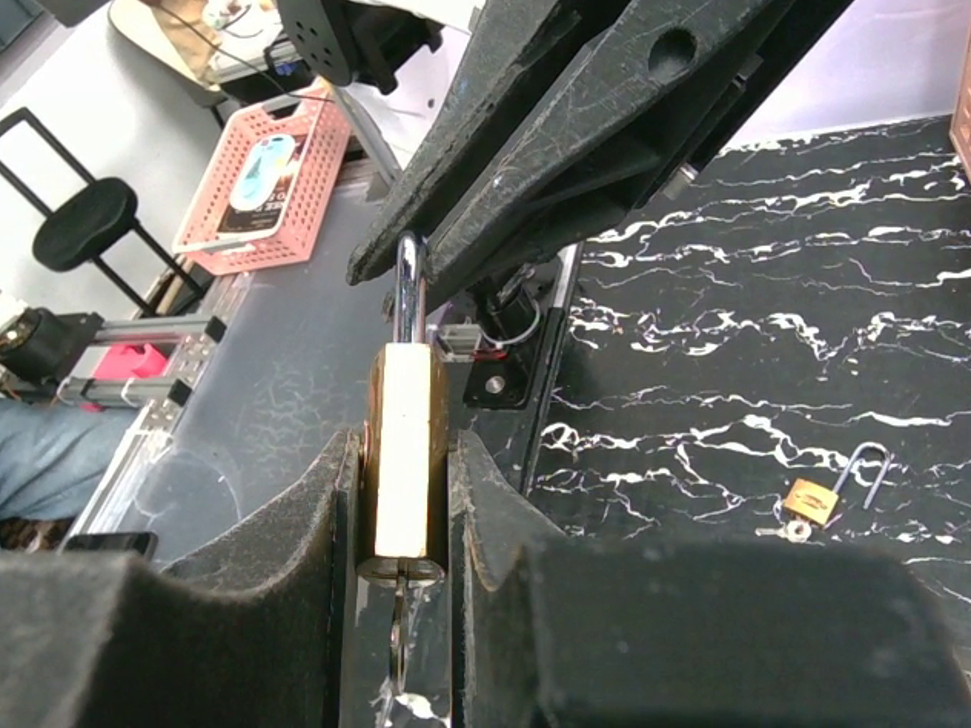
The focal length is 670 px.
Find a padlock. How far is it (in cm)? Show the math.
Location: (403, 455)
Opposite edges: (369, 411), (446, 411)
Size in the image = 446 - 369 = 77 px
Actual size: about 1.4 cm
Depth = focal length * actual size / size in the image = 670 * 1.4 / 77 = 12.2 cm
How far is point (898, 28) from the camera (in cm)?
63.9
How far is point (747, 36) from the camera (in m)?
0.134
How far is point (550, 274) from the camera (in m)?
0.734
